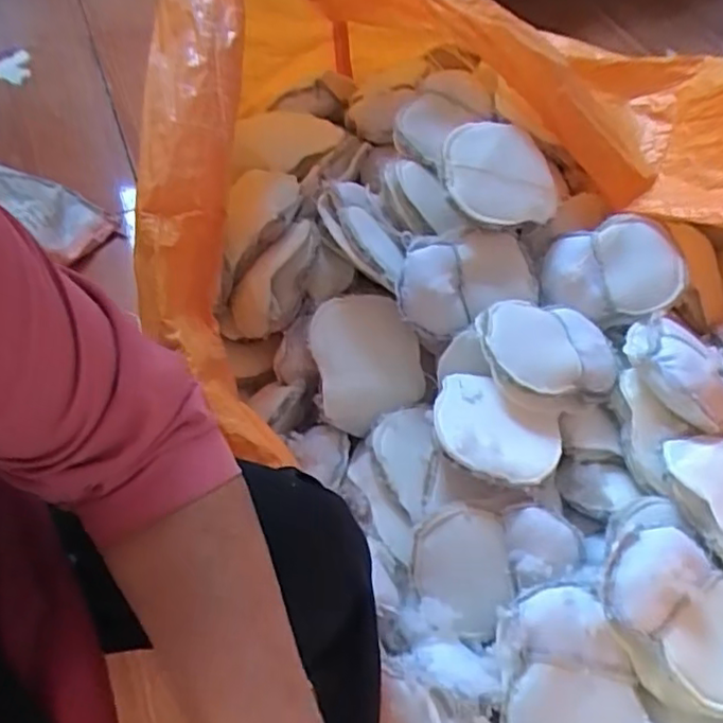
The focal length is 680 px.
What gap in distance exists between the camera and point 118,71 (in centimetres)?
135.1

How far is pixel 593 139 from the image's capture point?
35.62 inches

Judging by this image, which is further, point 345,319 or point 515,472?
point 345,319

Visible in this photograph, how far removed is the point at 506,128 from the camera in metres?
0.89

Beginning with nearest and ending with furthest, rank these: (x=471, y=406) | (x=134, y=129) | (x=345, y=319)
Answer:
(x=471, y=406), (x=345, y=319), (x=134, y=129)

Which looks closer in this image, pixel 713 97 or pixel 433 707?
pixel 433 707

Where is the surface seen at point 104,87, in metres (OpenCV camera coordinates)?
(-0.511, -0.545, 1.345)

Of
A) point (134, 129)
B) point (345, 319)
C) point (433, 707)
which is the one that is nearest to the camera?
point (433, 707)

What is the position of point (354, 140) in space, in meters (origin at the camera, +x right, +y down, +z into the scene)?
(-0.010, -0.323, 0.990)

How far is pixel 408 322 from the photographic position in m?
0.84

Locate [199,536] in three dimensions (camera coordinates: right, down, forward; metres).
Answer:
(-0.084, 0.091, 0.350)

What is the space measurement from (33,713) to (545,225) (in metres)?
0.76

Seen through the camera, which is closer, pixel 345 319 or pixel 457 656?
pixel 457 656

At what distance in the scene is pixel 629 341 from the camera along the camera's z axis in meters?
0.83

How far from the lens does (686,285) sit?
0.84 metres

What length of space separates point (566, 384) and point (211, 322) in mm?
411

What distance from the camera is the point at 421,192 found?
866 millimetres

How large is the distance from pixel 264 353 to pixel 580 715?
0.58 metres

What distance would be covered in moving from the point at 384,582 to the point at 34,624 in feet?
1.26

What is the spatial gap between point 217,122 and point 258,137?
14.19 inches

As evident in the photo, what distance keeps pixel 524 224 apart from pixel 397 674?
0.56 m

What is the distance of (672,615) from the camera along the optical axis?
641 millimetres

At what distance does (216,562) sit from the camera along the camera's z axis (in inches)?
13.64
